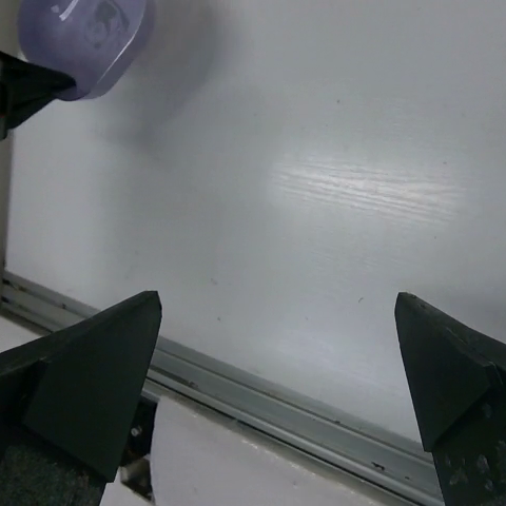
Tell me the sideways offset of the purple plate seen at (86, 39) relative to the end effector.

20.9 centimeters to the left.

Along the line the hand is pointing, how far ahead of the fingertips does the purple plate lie?

Roughly 35.6 centimeters.

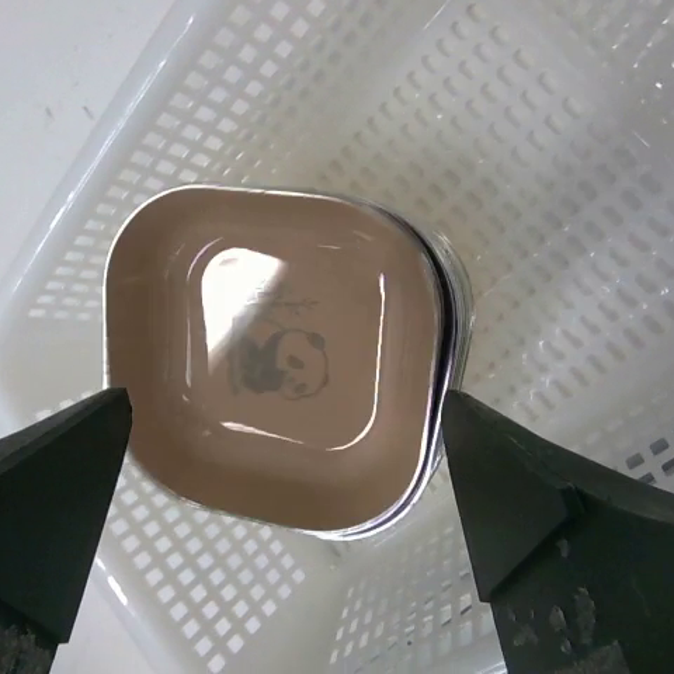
Tell me the sideways offset of the plastic bin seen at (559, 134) relative to the end effector.

12.0 centimeters to the right.

Along the line the hand is pointing, how far ahead of the fingertips does the plastic bin lie?

Roughly 14.7 centimeters.

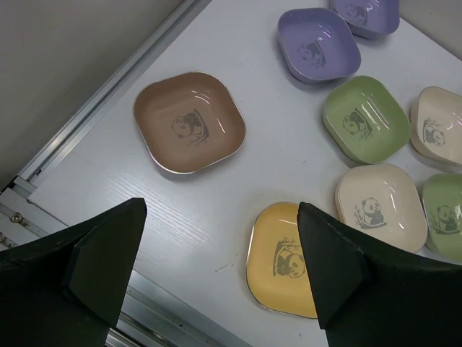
Tell me the sideways offset of the green plate seen at (363, 117) relative to the end effector.

24.1 centimeters to the right.

Along the line the hand is pointing, how far ahead of the fingertips does the cream plate seen at (377, 202) lie?

Roughly 18.3 centimeters.

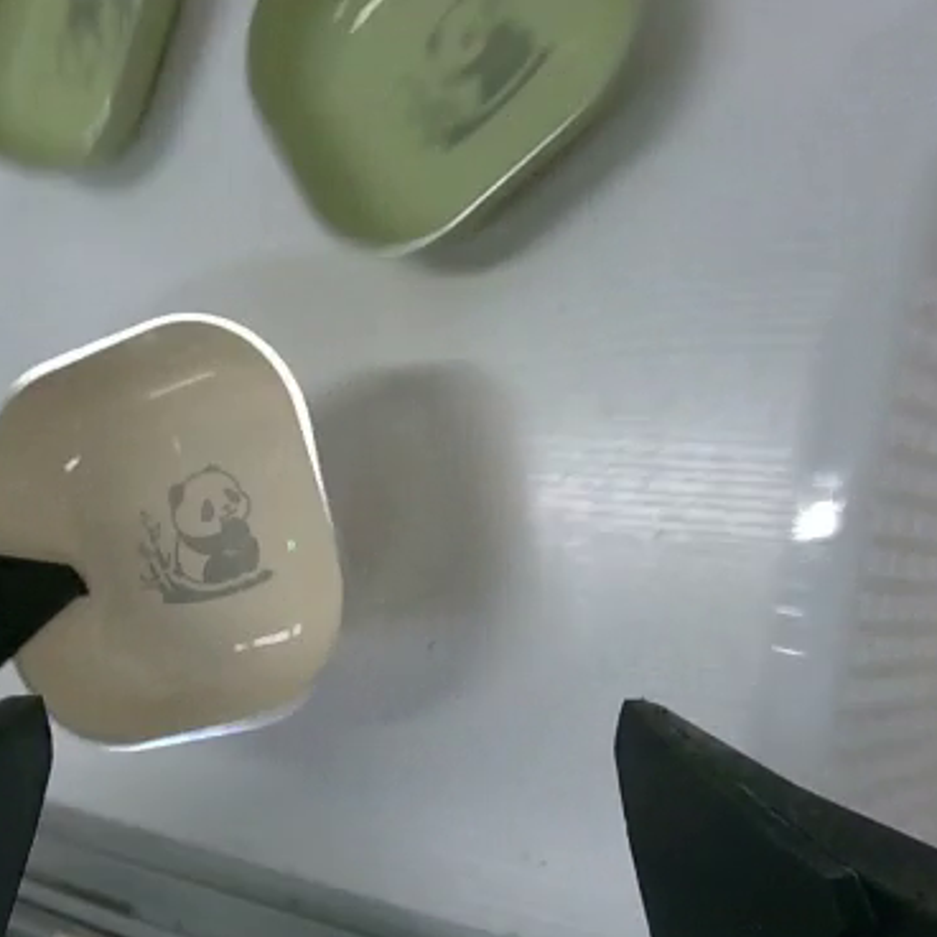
Tell me the sideways offset of the green plate seen at (408, 105) relative to the end effector.

2.0 centimeters to the right.

Along the line the hand is pointing, how far ahead of the fingertips does the green plate seen at (408, 105) lie?

Roughly 32.2 centimeters.

